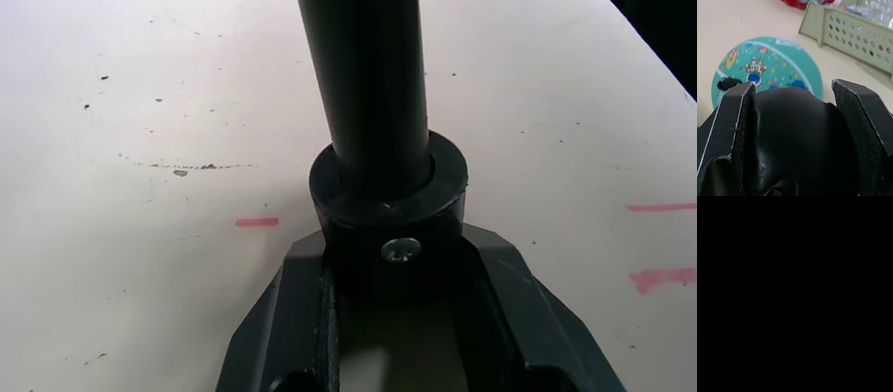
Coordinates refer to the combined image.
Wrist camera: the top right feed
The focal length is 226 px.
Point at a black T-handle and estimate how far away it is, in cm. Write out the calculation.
Location: (790, 140)
Endpoints: (749, 150), (854, 150)
Size in the image = 854 - 749 = 105 px
True size ≈ 3.4 cm
Depth = focal length * true size / size in the image = 226 * 3.4 / 105 = 7.3 cm
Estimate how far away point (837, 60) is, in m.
0.553
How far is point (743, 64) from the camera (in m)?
0.296
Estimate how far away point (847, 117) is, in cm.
7.9
